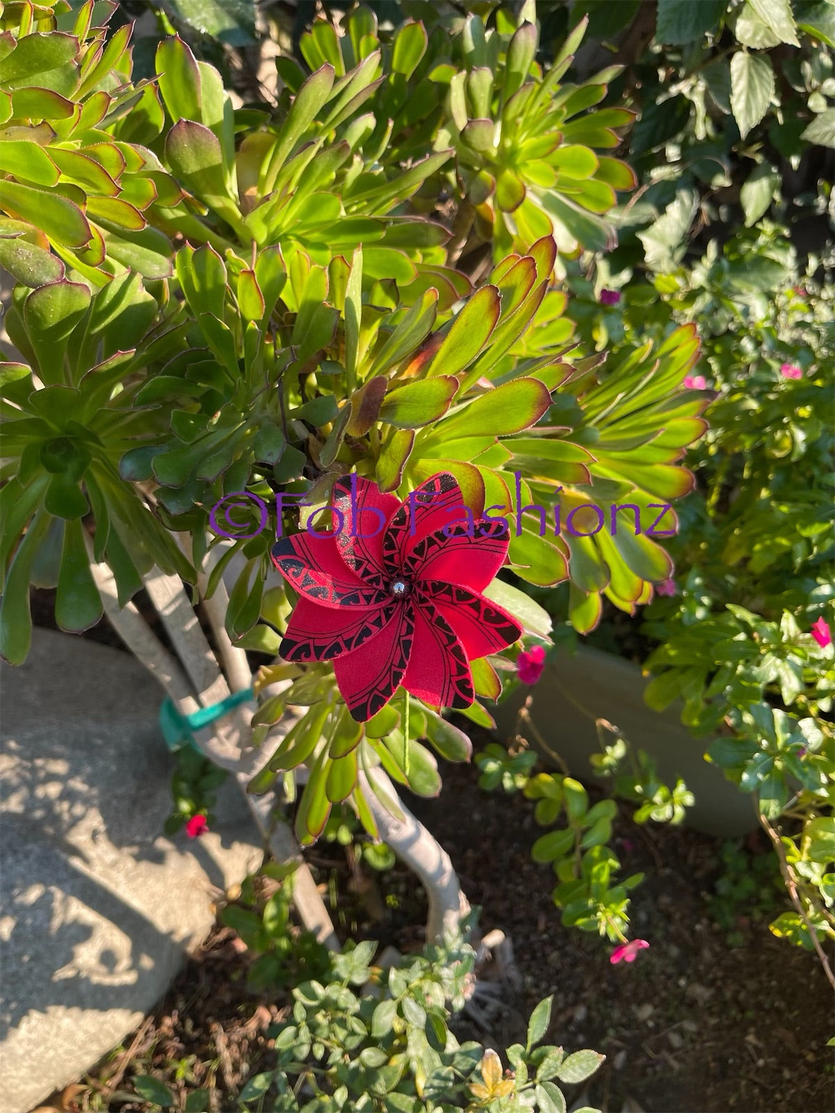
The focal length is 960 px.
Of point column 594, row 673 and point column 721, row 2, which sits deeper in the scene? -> point column 594, row 673
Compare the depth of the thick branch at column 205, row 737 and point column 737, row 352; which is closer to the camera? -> thick branch at column 205, row 737
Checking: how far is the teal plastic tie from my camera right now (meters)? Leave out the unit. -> 0.485
